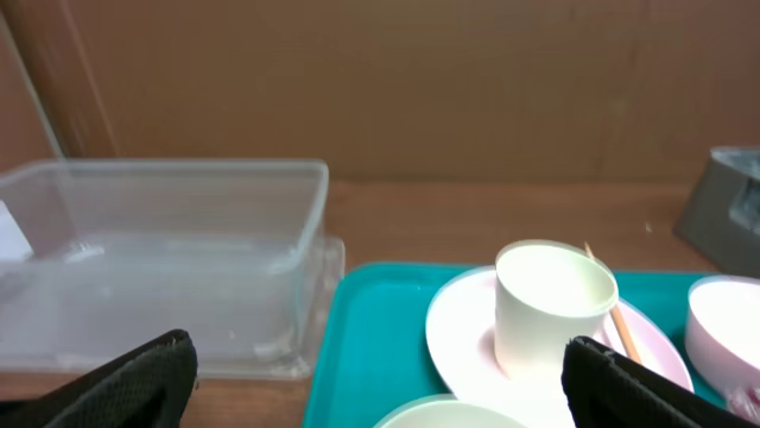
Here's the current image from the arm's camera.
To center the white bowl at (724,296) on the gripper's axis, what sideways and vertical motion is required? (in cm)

right 27.6; down 12.1

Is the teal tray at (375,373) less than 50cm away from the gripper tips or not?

Yes

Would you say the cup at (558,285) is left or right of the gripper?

right

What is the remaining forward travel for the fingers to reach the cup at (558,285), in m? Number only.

0.158

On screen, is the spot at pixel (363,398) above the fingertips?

No

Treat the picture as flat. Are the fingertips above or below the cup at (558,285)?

Below

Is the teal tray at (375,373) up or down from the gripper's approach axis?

down

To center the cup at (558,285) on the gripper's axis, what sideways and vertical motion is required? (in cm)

right 13.0; down 9.7

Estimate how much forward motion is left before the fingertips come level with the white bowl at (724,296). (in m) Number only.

0.176

